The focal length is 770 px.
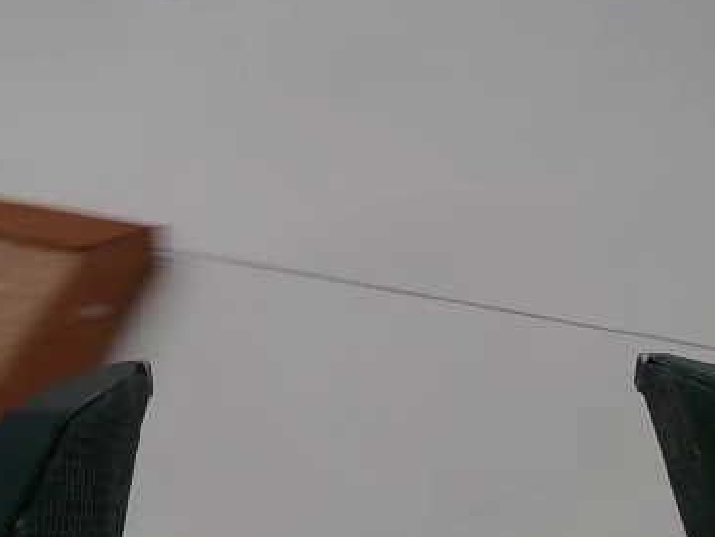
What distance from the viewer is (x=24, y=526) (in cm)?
6.1

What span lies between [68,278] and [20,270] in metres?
0.016

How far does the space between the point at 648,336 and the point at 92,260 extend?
18.0cm

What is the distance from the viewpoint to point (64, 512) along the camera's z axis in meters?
0.069

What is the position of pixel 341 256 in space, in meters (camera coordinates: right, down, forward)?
(-0.005, -0.004, 0.265)

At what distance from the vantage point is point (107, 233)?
248 millimetres

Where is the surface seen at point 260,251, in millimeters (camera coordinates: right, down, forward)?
(-33, -6, 262)

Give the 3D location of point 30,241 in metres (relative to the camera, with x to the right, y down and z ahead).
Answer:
(-0.105, -0.009, 0.241)

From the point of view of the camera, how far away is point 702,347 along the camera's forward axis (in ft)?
0.815

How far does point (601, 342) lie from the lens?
0.244m

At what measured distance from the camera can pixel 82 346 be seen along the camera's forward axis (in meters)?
0.211

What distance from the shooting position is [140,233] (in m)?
0.252

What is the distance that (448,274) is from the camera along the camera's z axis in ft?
0.870

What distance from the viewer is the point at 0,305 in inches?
8.54

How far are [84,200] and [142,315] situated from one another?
6.7 centimetres
